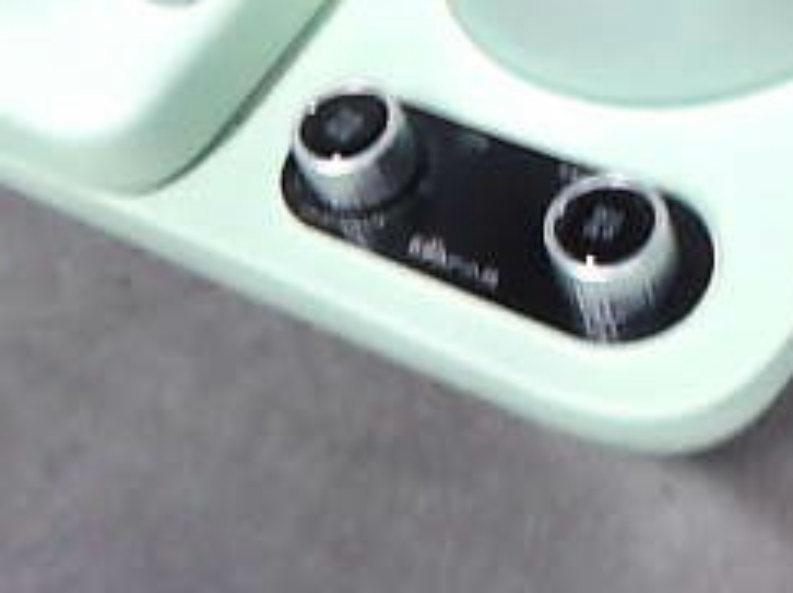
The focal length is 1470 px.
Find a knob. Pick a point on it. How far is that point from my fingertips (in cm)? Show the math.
Where the fingertips would meet: pixel (509, 445), depth ≈ 12.3 cm
Knob: pixel (607, 224), depth ≈ 38.0 cm
Ahead = object depth - fingertip depth = 38.0 - 12.3 = 25.7 cm
Right of the fingertips ≈ 2.7 cm
Down from the fingertips ≈ 0.5 cm
Distance = √(ahead² + right² + down²) = √(25.7² + 2.7² + 0.5²) = 25.8 cm
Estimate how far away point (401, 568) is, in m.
0.411
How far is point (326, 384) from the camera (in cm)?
45.4
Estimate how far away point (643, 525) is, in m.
0.404
